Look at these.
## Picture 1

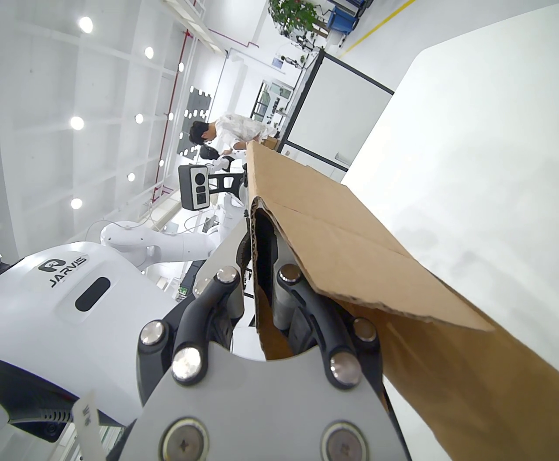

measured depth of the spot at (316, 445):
4.3 cm
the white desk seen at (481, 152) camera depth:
29.3 cm
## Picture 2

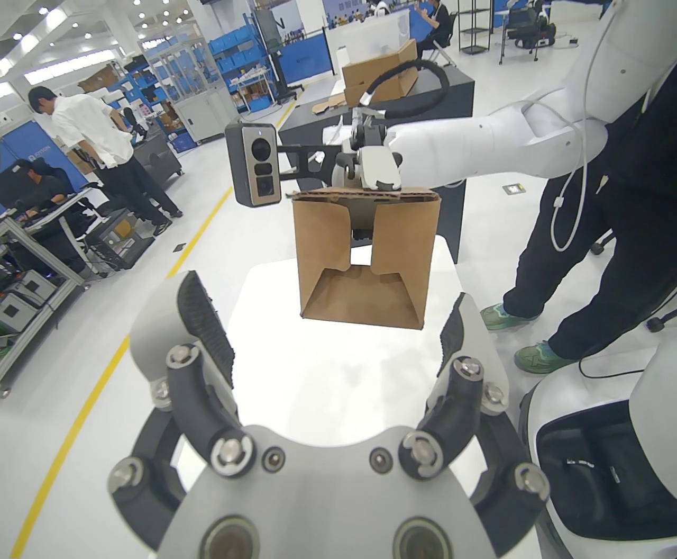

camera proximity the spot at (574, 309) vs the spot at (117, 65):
the spot at (574, 309)
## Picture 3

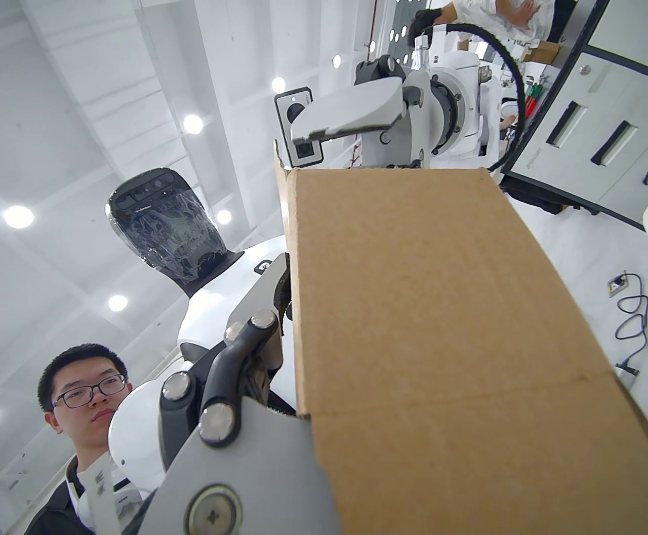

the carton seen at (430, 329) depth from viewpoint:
6.5 cm
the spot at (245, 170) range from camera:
445.0 cm
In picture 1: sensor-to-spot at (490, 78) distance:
30.6 cm
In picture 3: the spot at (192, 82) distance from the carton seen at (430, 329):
485.0 cm
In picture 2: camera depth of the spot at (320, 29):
505.6 cm
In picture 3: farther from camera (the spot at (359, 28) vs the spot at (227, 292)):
the spot at (359, 28)
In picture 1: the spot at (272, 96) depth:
573.6 cm
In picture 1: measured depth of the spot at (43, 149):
321.6 cm
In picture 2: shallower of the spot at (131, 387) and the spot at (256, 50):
the spot at (131, 387)
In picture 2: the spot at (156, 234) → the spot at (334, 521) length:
340.7 cm
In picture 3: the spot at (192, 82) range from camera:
358.6 cm
